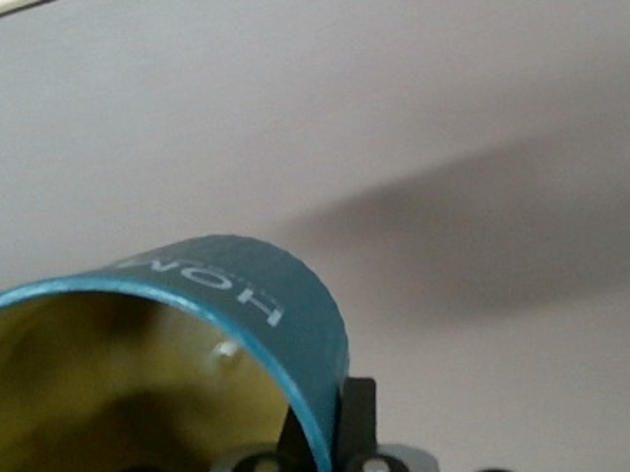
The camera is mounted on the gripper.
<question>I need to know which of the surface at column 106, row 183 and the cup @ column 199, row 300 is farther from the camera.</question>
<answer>I'd go with the surface at column 106, row 183.</answer>
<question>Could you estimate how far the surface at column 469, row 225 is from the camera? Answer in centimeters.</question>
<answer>Estimated at 33.6 cm.</answer>
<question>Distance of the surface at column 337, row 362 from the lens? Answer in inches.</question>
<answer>About 6.4 in.</answer>
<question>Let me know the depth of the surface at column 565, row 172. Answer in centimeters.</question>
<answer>The depth is 32.0 cm.</answer>
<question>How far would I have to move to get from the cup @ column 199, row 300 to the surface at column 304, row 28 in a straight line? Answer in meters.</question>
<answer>I get 0.226 m.</answer>
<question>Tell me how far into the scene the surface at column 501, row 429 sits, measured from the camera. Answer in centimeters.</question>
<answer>Somewhere near 36.8 cm.</answer>
